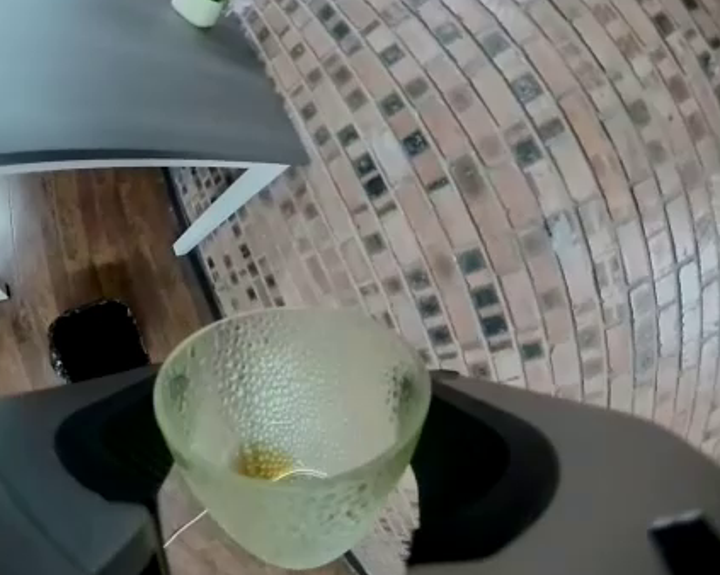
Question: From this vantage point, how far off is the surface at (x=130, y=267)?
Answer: 0.729 meters.

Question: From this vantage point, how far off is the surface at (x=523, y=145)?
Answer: 0.409 meters.

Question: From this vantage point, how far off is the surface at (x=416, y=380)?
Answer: 0.093 meters.

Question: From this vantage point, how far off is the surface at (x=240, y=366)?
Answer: 0.100 meters.

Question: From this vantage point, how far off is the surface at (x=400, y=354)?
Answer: 0.102 meters.

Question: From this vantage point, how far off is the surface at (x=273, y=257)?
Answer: 0.744 meters.

